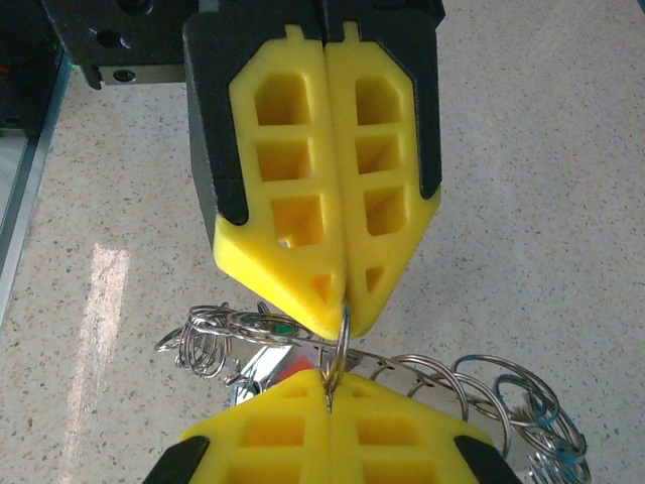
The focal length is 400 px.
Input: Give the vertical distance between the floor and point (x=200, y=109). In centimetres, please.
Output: 24.1 cm.
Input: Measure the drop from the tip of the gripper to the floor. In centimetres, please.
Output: 20.1 cm.
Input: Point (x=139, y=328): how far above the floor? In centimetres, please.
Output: 0.0 cm.
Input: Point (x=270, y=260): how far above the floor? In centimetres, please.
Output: 22.5 cm.
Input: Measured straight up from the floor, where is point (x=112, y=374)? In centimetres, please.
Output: 0.0 cm.
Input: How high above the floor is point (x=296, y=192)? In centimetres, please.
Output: 23.1 cm.
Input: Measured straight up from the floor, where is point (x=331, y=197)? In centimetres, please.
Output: 22.9 cm.
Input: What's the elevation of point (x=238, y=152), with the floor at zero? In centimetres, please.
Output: 23.6 cm.
